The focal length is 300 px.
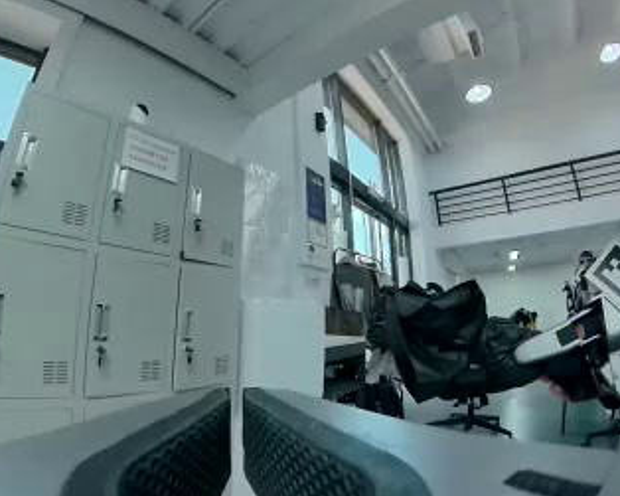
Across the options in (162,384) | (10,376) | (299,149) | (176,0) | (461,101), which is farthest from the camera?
(461,101)

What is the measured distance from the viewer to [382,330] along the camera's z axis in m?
0.421

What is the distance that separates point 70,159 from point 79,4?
1.243 m

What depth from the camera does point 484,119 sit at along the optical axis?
661.0 cm

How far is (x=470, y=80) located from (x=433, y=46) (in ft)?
4.793

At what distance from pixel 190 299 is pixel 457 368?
2.946 feet

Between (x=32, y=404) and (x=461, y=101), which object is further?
(x=461, y=101)

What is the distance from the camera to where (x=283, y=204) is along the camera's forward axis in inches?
69.76

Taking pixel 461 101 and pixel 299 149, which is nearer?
pixel 299 149

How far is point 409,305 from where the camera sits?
15.99 inches

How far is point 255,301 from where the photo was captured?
1.276 m

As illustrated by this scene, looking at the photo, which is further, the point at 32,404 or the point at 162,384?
the point at 162,384

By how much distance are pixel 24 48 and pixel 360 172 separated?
4.465 meters

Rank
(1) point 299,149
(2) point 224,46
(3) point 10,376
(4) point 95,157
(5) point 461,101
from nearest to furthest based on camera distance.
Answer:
1. (3) point 10,376
2. (4) point 95,157
3. (2) point 224,46
4. (1) point 299,149
5. (5) point 461,101

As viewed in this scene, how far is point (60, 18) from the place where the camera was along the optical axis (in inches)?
38.89

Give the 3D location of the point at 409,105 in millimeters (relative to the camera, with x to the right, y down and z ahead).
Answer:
(2199, -2965, 6081)

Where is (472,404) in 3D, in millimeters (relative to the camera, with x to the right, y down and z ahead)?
(1350, 1219, 2209)

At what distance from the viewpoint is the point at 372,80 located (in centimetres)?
517.5

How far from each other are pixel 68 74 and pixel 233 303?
1444mm

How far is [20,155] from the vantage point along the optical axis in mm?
571

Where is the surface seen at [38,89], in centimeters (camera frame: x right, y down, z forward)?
(-81.2, -51.2, 61.2)

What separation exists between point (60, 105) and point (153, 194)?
439 mm

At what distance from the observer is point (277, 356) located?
1.326m
